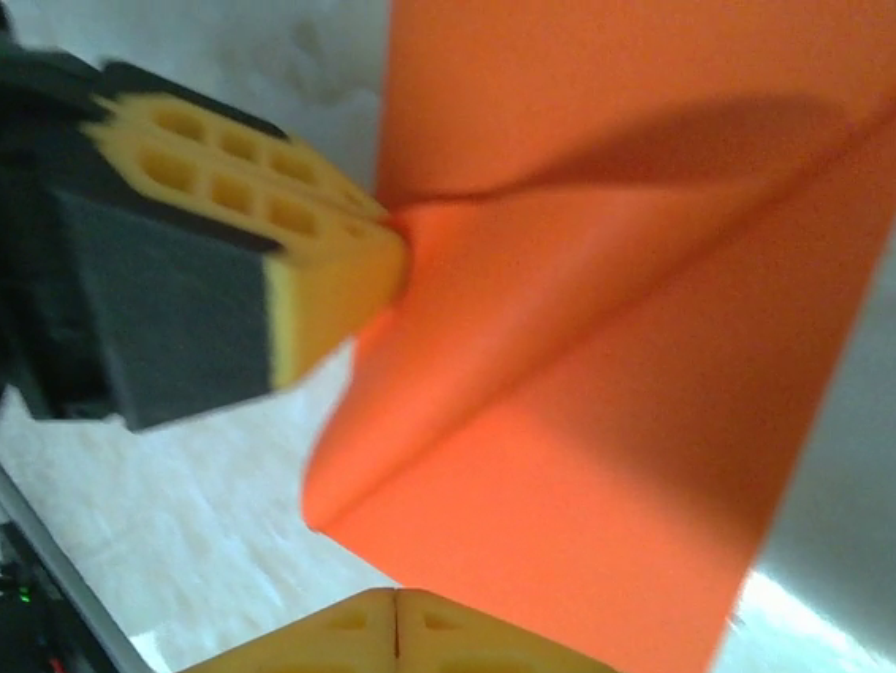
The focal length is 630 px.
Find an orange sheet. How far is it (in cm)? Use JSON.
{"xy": [640, 198], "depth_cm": 8.9}
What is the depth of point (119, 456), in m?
0.292
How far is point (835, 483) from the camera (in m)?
0.090
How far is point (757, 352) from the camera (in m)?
0.094
